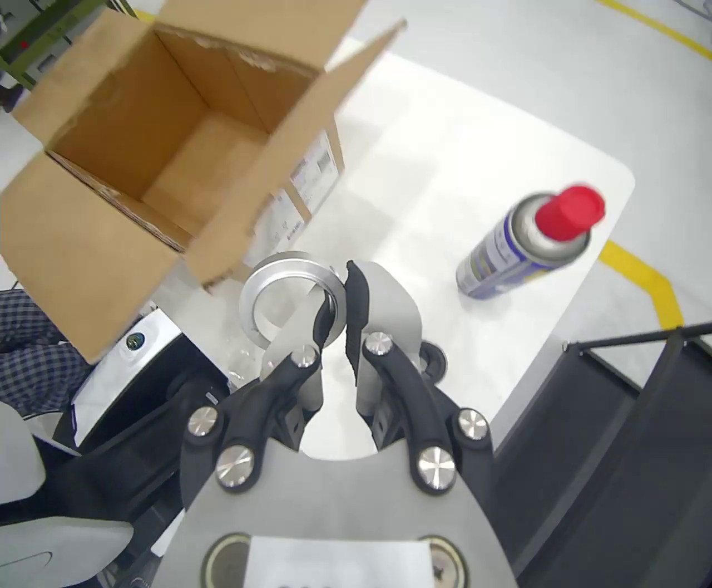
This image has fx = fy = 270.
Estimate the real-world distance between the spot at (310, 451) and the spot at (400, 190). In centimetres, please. It comes to 38.6 centimetres.
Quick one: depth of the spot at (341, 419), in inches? Its depth is about 13.5 inches.
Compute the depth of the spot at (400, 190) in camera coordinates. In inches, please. The depth is 15.7 inches.
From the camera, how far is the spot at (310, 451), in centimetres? The camera is 34.1 centimetres from the spot at (310, 451).
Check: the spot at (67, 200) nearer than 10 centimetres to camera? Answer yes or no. No.
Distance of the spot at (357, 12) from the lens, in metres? Approximately 0.259 metres.
